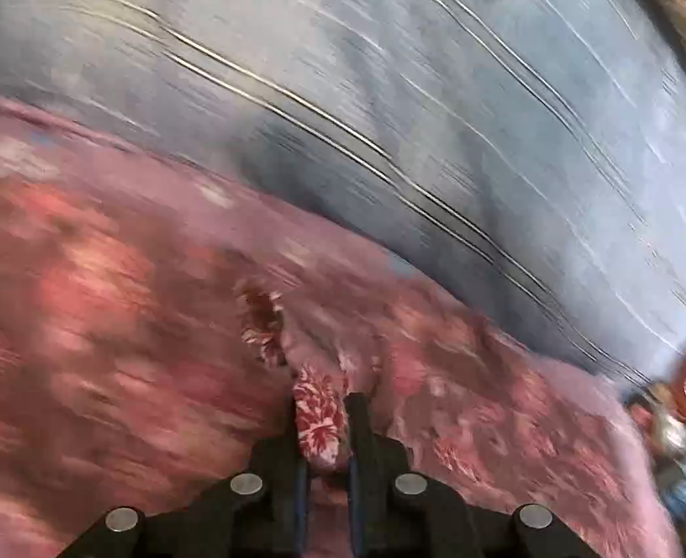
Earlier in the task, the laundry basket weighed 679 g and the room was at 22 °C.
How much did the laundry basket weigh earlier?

679 g

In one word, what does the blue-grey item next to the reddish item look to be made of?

Denim

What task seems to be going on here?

Handling floral fabric

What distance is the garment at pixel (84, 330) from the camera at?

Around 14.0 cm

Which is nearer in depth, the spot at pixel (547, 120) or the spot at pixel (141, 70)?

The spot at pixel (141, 70)

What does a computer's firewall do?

Filters network traffic

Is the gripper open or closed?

Closed on a fold

